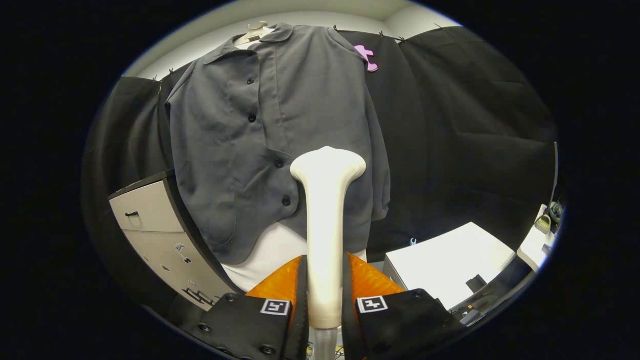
Estimate depth: the shirt seen at x=268, y=140. Answer: 28.2 cm
How far from the camera would you say the steamer seen at x=326, y=223 is? Answer: 13.9 cm
What's the distance from my viewpoint to the white table seen at x=452, y=263? Answer: 37.0 cm
What is the distance between the white table seen at x=452, y=263 and the shirt seen at x=268, y=140, measured point to point? Answer: 69.4 cm
How far do you reckon the surface at x=293, y=142 is from the steamer seen at x=326, y=223? Answer: 20.0 cm
Report the point-to-point distance between the surface at x=429, y=92 and the surface at x=362, y=124. Answer: 102.1 cm
depth of the surface at x=429, y=92 Answer: 78.8 cm
From the camera's point of view, is the surface at x=362, y=124 or the surface at x=349, y=257 farther away? Answer: the surface at x=362, y=124
